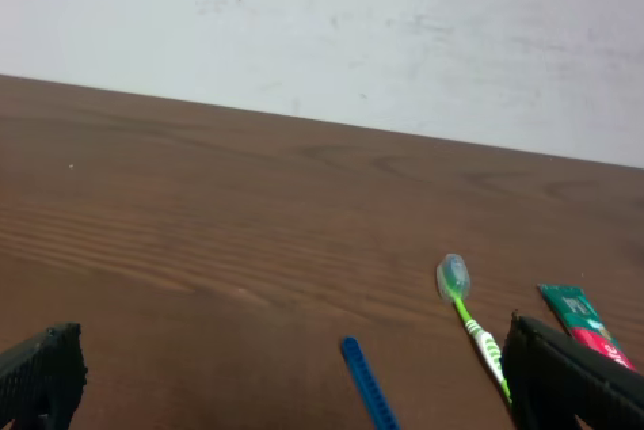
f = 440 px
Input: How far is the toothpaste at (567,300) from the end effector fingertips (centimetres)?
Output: 33.6
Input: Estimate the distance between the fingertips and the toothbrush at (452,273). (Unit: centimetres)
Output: 28.2
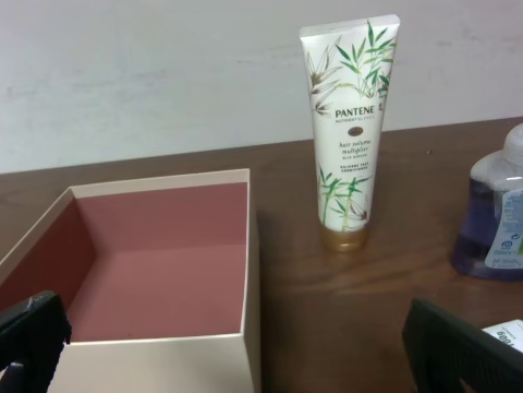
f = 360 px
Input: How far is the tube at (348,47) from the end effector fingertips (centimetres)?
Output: 24.5
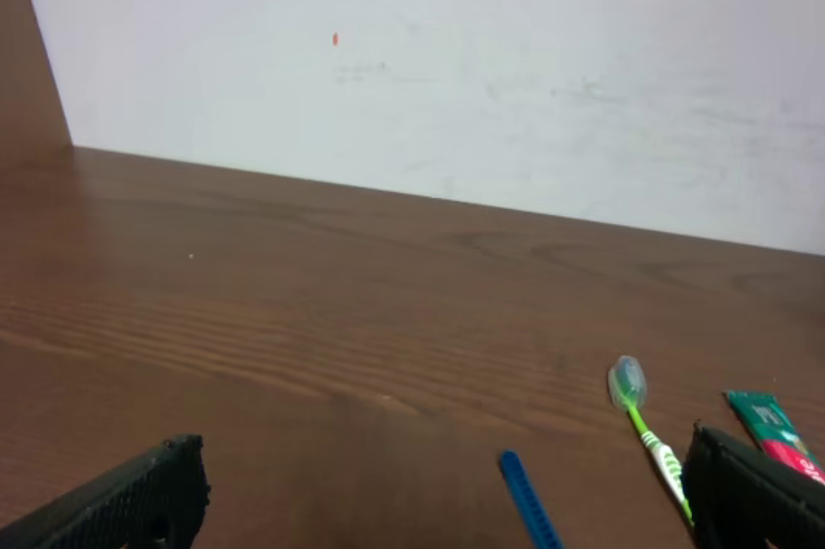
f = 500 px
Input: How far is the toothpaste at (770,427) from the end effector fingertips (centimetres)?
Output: 32.2
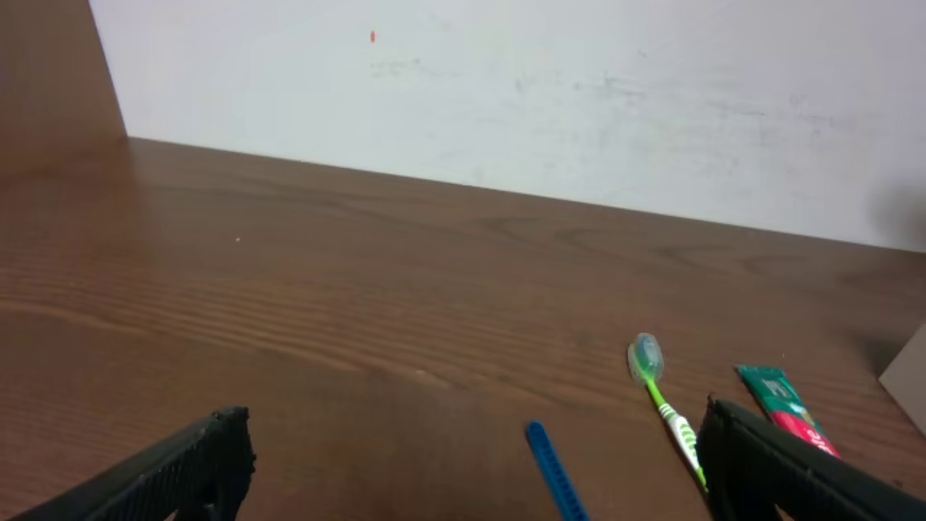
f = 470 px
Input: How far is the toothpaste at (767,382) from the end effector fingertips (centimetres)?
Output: 33.5
